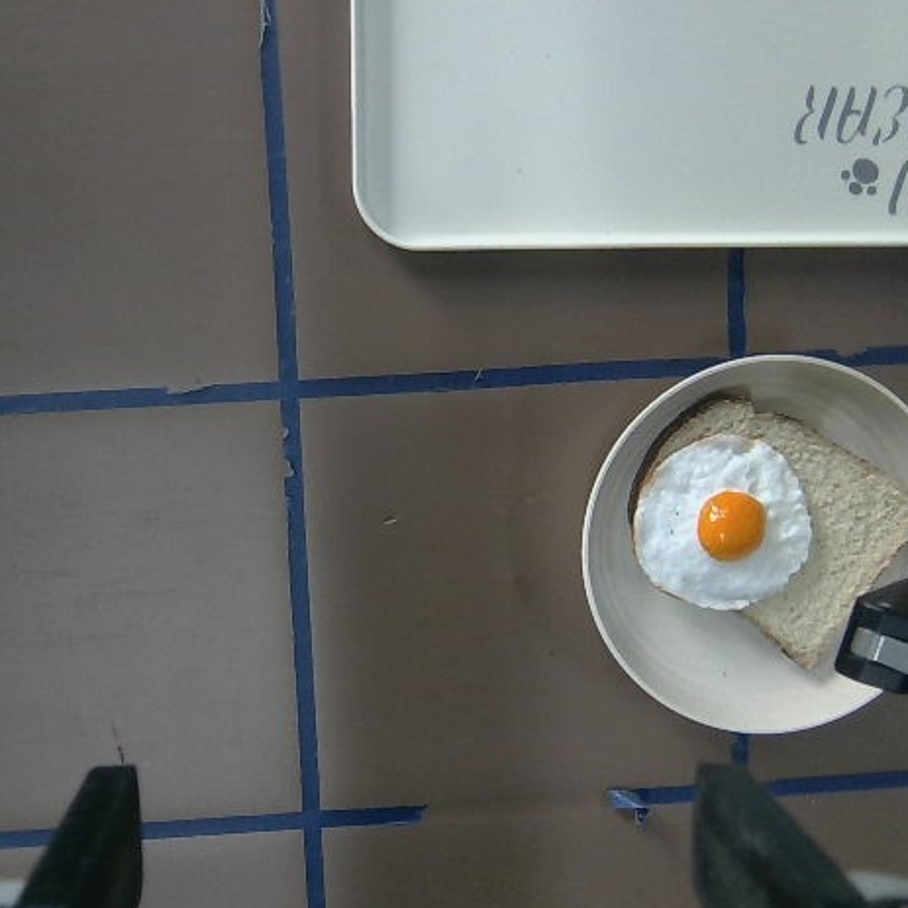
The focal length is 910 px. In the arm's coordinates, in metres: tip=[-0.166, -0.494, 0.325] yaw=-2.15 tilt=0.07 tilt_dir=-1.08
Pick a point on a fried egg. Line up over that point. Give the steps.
Fried egg: pixel (722, 528)
Where the gripper would land: (345, 539)
Error right in the image ≈ 0.188 m
Error up in the image ≈ 0.006 m
Image right, in the arm's axes = (cos(yaw), sin(yaw)) = (cos(-2.15), sin(-2.15)) = (-0.547, -0.837)
Image up, in the arm's axes = (-sin(yaw), cos(yaw)) = (0.837, -0.547)
Move = error right · image right + error up · image up = 0.188 · (-0.547, -0.837) + 0.006 · (0.837, -0.547) = (-0.098, -0.161) m
New position = tip + move = (-0.166, -0.494) + (-0.098, -0.161) = (-0.264, -0.655) m
Distance to move = √((-0.098)² + (-0.161)²) = 0.188 m
Lined up before moving (within 0.02 m)? 0.188 ≥ 0.02, so no
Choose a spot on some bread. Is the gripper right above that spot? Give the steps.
Bread: pixel (867, 516)
Where the gripper would land: (345, 539)
Error right in the image ≈ 0.272 m
Error up in the image ≈ 0.008 m
Image right, in the arm's axes = (cos(yaw), sin(yaw)) = (cos(-2.15), sin(-2.15)) = (-0.547, -0.837)
Image up, in the arm's axes = (-sin(yaw), cos(yaw)) = (0.837, -0.547)
Move = error right · image right + error up · image up = 0.272 · (-0.547, -0.837) + 0.008 · (0.837, -0.547) = (-0.142, -0.232) m
New position = tip + move = (-0.166, -0.494) + (-0.142, -0.232) = (-0.308, -0.726) m
Distance to move = √((-0.142)² + (-0.232)²) = 0.272 m
Lined up (within 0.02 m)? 0.272 ≥ 0.02, so no
